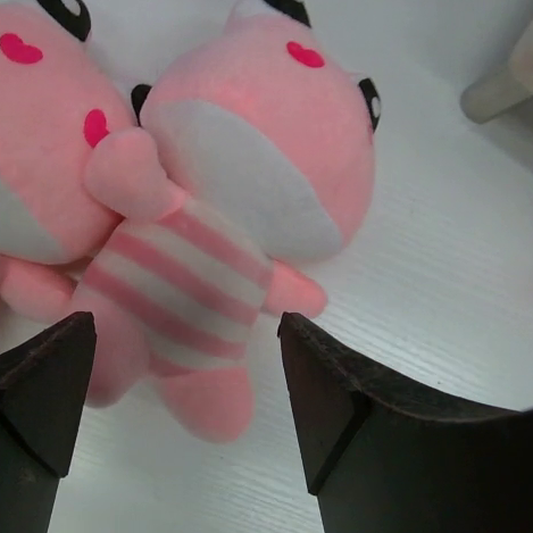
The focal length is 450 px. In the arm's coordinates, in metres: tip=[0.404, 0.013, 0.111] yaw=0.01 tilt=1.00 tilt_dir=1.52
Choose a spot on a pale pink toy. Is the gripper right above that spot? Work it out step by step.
Pale pink toy: at (260, 126)
Where the gripper would land: (182, 321)
Gap right in the image: about 0.027 m
Gap up in the image: about 0.070 m
Image right, in the arm's axes = (cos(yaw), sin(yaw)) = (cos(0.01), sin(0.01)) = (1.000, 0.010)
Image up, in the arm's axes = (-sin(yaw), cos(yaw)) = (-0.010, 1.000)
Move = gap right * image right + gap up * image up = 0.027 * (1.000, 0.010) + 0.070 * (-0.010, 1.000) = (0.026, 0.070) m
New position = tip + move = (0.404, 0.013) + (0.026, 0.070) = (0.430, 0.083) m
Distance to move = sqrt(0.026^2 + 0.070^2) = 0.075 m
Lined up (within 0.02 m)? 0.075 >= 0.02, so no
